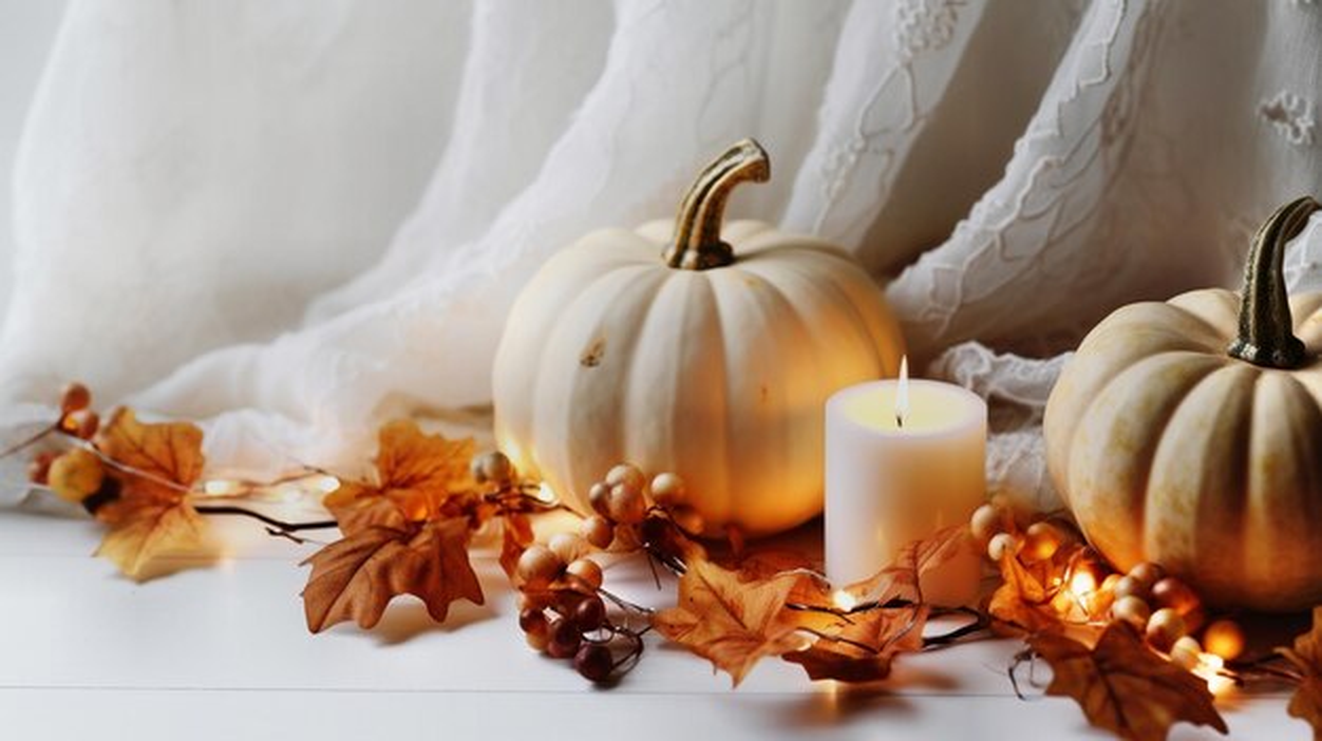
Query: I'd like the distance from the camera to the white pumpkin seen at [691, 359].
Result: Around 1072 millimeters.
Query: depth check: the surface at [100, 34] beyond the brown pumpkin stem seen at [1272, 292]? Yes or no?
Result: Yes.
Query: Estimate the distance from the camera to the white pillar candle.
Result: Around 1028 millimeters.
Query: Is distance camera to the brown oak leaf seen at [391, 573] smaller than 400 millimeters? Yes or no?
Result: No.
